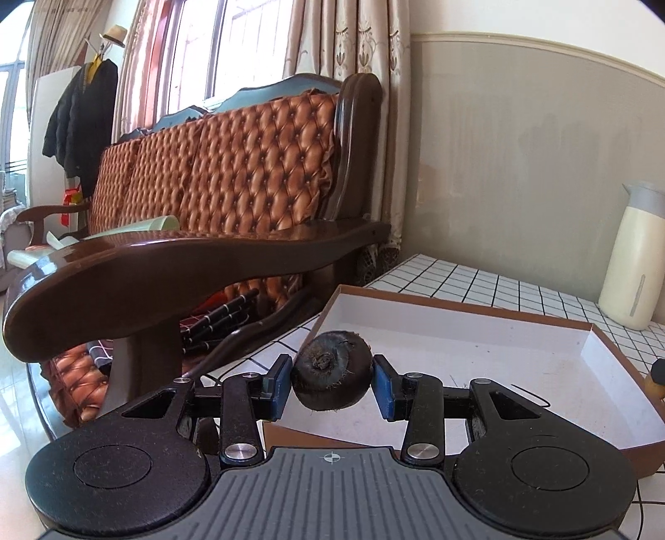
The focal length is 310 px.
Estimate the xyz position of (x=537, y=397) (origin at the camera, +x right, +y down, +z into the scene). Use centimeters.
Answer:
(19.4, 10.4, 23.3)

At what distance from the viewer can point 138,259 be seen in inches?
8.50

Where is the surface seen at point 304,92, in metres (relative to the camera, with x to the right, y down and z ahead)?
(-0.062, -0.445, 0.609)

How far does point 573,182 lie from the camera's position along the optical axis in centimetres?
47.8

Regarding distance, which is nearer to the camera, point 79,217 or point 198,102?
point 198,102

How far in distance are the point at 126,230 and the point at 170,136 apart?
14.39 inches

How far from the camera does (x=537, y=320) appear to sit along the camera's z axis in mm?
300

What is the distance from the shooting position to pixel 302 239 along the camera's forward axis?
41.6 centimetres

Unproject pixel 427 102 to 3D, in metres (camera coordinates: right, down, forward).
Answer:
(0.221, -0.427, 0.605)

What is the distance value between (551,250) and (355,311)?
0.502 metres

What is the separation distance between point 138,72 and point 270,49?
0.899 metres

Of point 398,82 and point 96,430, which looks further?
point 398,82

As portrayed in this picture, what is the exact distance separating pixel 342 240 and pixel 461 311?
235mm

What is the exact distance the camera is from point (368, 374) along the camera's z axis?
0.129 metres

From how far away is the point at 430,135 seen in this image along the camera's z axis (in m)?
0.627

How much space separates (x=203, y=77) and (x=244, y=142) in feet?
2.699

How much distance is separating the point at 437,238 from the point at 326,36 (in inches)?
22.92

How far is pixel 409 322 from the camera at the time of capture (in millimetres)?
333

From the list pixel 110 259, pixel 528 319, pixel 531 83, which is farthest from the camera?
pixel 531 83

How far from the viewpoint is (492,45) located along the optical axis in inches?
18.49

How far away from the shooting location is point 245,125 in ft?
2.223

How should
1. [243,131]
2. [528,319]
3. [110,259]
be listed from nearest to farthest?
[110,259]
[528,319]
[243,131]

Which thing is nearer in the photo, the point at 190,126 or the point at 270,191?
the point at 270,191
